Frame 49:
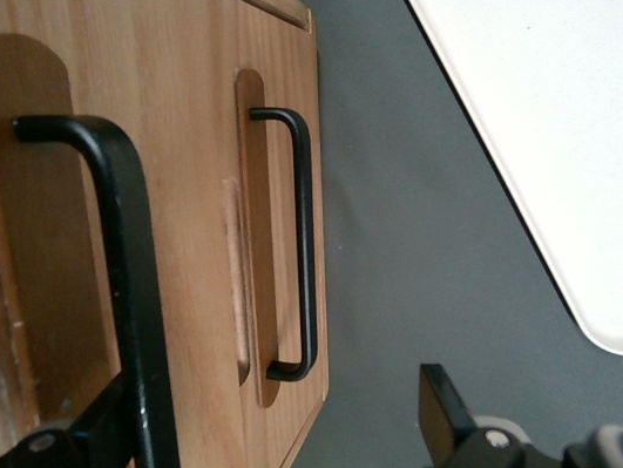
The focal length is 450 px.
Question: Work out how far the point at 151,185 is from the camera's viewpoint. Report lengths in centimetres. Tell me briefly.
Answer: The camera depth at the point at 151,185 is 18.1 cm.

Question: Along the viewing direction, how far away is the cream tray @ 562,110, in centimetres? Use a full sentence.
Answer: From the viewpoint of this photo, the cream tray @ 562,110 is 32.1 cm away.

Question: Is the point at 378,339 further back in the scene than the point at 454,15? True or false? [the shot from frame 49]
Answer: True

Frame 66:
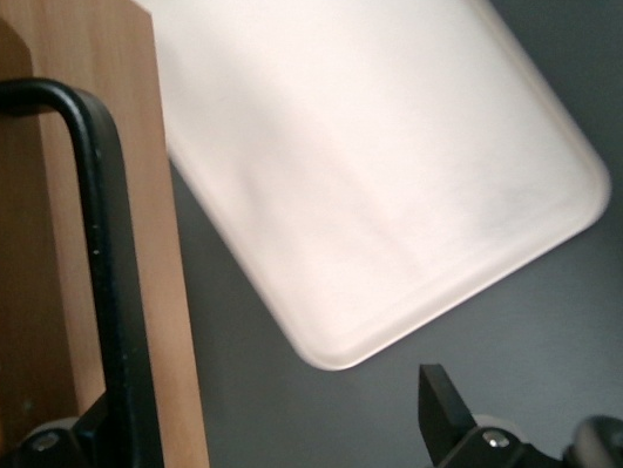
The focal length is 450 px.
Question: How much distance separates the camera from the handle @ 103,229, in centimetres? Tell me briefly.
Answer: The handle @ 103,229 appears at a camera distance of 11.3 cm.

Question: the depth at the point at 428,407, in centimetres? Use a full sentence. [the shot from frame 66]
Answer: Along the camera's viewing axis, the point at 428,407 is 12.7 cm out.

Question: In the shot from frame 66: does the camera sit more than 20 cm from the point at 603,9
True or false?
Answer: True

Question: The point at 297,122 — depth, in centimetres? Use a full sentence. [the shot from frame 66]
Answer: The camera is separated from the point at 297,122 by 37.9 cm.

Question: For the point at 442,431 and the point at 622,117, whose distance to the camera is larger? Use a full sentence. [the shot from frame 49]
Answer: Of the two, the point at 442,431 and the point at 622,117, the farther is the point at 622,117.

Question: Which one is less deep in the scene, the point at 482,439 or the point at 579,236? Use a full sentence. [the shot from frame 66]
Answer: Measured from the camera, the closer of the point at 482,439 and the point at 579,236 is the point at 482,439.

